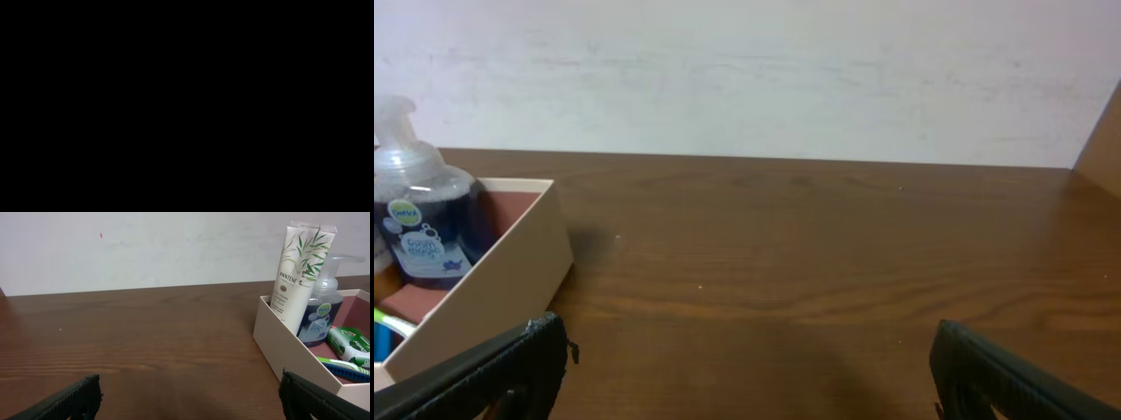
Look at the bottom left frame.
how long is the thing, the Pantene tube located at (299, 270)
In inches, please.
5.1 in

Judging by the image, how wide do you think the Pantene tube located at (299, 270) is? In inches, please.
2.1 in

